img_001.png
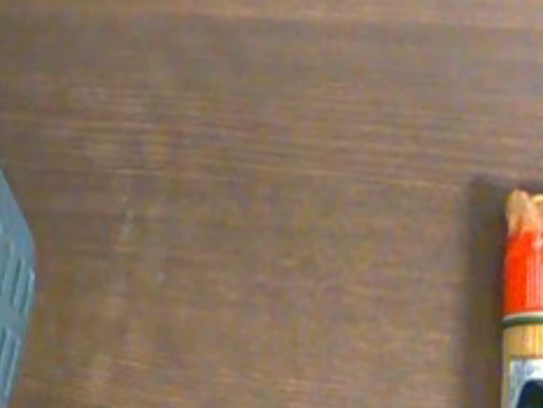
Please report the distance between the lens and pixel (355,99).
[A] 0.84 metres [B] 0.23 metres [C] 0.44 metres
C
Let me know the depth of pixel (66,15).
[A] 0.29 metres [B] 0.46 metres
B
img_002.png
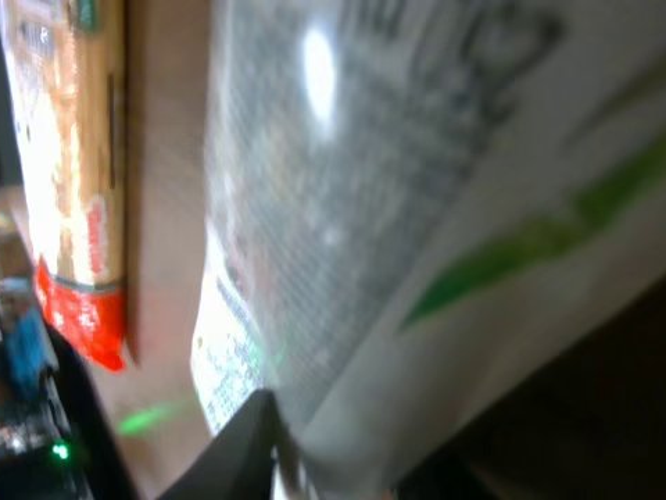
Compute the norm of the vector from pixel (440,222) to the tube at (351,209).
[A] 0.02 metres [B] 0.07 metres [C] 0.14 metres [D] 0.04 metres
A
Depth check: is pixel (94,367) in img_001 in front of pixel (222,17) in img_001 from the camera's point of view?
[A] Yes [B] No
A
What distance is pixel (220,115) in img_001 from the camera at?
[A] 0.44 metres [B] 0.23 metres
A
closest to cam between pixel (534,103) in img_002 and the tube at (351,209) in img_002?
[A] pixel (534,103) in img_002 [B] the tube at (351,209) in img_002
A
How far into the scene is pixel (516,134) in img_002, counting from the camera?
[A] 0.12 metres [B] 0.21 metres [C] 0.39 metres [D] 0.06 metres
D
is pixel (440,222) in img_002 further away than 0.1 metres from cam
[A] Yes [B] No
B
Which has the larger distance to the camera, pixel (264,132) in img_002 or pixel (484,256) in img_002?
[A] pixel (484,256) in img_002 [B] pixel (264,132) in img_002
B
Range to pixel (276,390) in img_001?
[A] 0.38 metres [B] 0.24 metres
A
